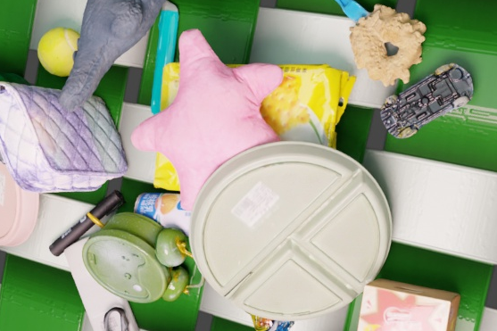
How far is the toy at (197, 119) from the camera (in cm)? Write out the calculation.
Edge pixels: (258, 63), (187, 210)
Actual span ≈ 18.4 cm
Apparent span = √((258 - 187)² + (210 - 63)²) = 163 px
Focal length ≈ 820 px
Depth = focal length · actual span / apparent span = 820 · 18.4 / 163 = 92.6 cm
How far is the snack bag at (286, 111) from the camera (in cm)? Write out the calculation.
Edge pixels: (158, 101), (348, 103)
Actual span ≈ 22.7 cm
Apparent span = √((348 - 158)² + (103 - 101)²) = 190 px
Depth = focal length · actual span / apparent span = 820 · 22.7 / 190 = 98.0 cm
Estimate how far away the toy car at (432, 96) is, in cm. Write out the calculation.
Edge pixels: (384, 125), (471, 75)
Actual span ≈ 11.2 cm
Apparent span = √((471 - 384)² + (125 - 75)²) = 100 px
Depth = focal length · actual span / apparent span = 820 · 11.2 / 100 = 91.8 cm
